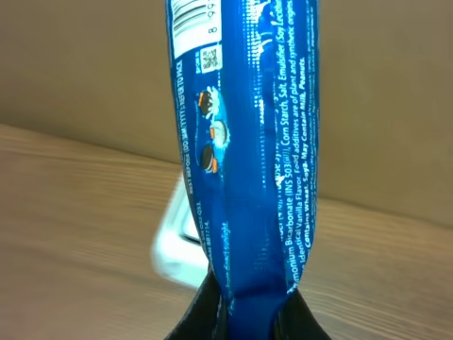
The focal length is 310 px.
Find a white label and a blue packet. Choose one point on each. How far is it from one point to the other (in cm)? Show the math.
White label: pixel (192, 24), depth ≈ 6.7 cm
Blue packet: pixel (243, 42), depth ≈ 6.2 cm
Gap in the image plane ≈ 1.3 cm
Depth gap = 6.7 - 6.2 = 0.5 cm
Distance = √(gap in the image plane² + depth gap²) = √(1.3² + 0.5²) = 1.4 cm
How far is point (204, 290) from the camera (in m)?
0.074
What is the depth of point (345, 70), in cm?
29.3
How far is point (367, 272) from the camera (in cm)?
36.5
